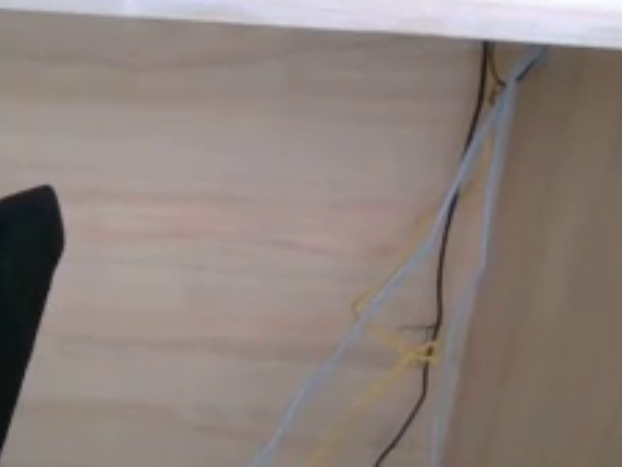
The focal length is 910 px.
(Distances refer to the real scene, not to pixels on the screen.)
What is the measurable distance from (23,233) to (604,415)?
0.524 m

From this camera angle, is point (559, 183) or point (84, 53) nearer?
point (559, 183)

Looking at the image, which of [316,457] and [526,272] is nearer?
[526,272]

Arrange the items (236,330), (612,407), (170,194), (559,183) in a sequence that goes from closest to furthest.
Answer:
(612,407) < (559,183) < (170,194) < (236,330)

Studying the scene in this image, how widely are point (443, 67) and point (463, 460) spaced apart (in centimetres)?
43.1

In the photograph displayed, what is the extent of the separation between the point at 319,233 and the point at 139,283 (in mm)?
207

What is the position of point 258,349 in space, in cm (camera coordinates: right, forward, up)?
(-6.4, 103.8, -13.5)

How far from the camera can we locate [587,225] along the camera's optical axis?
0.619 metres

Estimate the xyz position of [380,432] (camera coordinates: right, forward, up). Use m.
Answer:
(0.080, 1.092, -0.244)

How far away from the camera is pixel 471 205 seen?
0.876 m

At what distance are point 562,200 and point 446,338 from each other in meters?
0.343

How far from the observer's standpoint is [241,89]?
842mm

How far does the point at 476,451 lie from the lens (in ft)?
3.027

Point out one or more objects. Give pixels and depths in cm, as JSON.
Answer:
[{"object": "pale wooden panel", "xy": [156, 236], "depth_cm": 94.5}]

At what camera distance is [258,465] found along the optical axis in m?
1.140

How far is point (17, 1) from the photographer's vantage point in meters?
0.288

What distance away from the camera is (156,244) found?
0.952m

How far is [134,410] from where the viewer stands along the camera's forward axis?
3.630ft
